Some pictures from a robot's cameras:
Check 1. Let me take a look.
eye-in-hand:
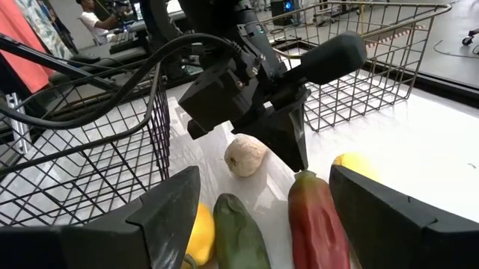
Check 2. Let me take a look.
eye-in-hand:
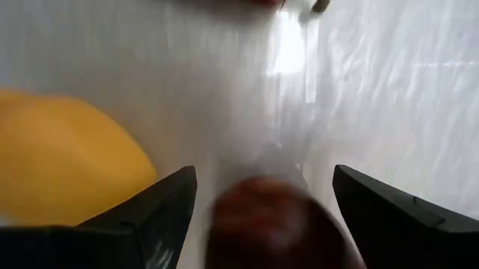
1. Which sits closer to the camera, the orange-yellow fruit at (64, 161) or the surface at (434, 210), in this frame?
the surface at (434, 210)
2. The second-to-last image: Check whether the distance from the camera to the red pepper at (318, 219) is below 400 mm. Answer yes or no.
yes
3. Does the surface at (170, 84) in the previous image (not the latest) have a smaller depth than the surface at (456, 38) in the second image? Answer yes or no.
no
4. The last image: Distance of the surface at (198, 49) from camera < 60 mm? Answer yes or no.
no
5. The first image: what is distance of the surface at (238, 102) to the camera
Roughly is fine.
181 mm
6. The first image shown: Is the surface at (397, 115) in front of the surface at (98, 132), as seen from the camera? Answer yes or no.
yes
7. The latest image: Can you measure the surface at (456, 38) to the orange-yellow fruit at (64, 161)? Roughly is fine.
197 mm
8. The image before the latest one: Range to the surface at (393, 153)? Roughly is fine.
286 mm
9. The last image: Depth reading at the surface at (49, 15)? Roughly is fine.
117 mm
